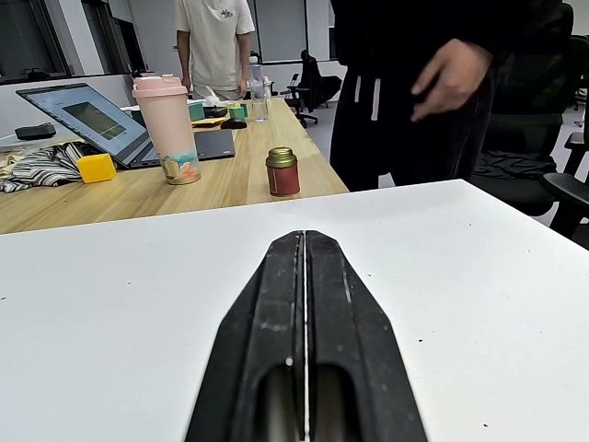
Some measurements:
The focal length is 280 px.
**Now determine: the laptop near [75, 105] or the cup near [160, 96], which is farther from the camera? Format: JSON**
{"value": "laptop"}

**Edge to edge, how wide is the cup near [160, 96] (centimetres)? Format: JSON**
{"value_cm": 7.7}

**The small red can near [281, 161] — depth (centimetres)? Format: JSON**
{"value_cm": 46.8}

